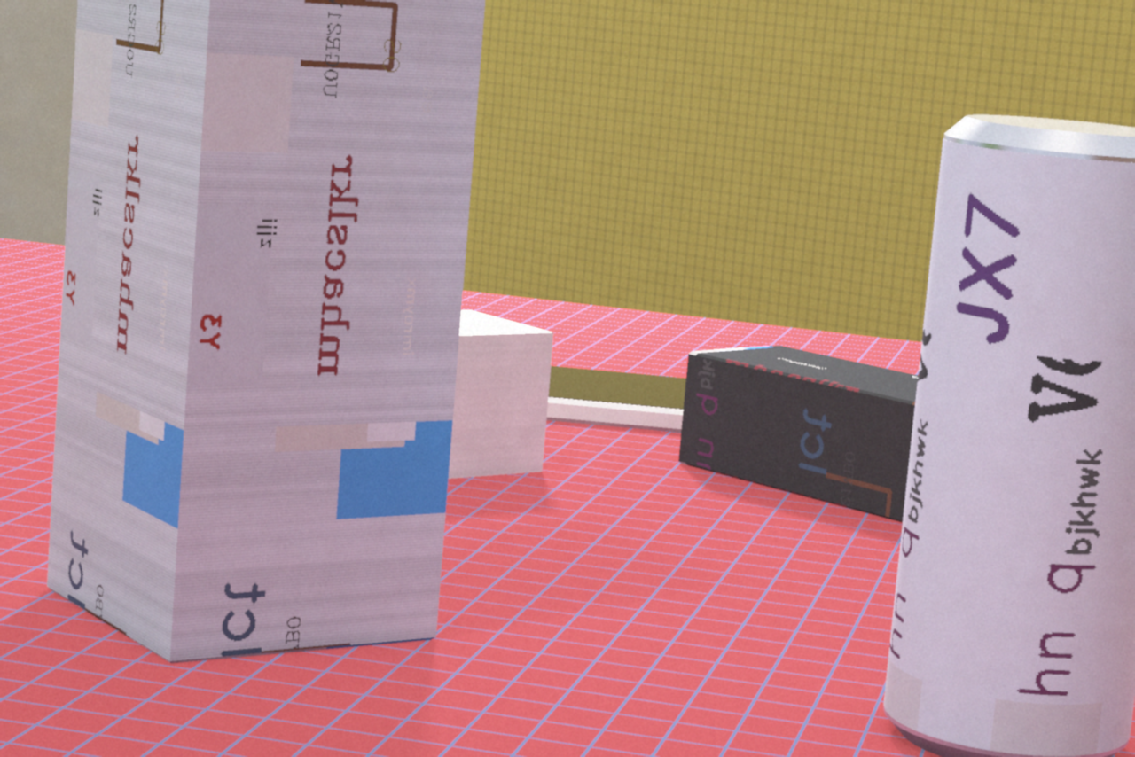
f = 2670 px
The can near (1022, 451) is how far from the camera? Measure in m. 0.546 m.
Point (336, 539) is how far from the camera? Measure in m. 0.604 m.
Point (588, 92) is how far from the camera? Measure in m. 4.752 m.
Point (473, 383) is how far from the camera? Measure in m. 0.809 m.
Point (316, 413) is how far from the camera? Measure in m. 0.595 m.
